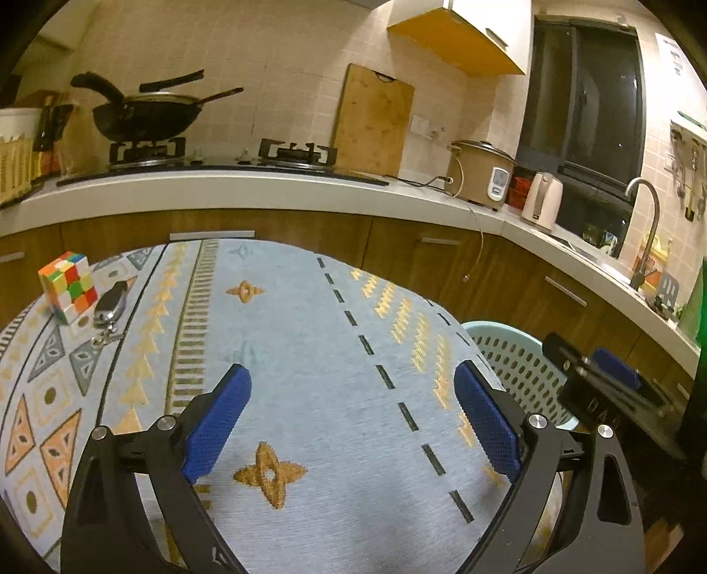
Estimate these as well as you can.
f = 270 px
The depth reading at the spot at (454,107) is 104 centimeters.
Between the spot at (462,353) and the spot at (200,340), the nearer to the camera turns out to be the spot at (200,340).
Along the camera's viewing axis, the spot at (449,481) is 14 centimeters out.
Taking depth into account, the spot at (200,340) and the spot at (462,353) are 26 centimeters apart.
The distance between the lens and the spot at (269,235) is 44 centimeters.
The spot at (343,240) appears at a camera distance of 52 centimeters.
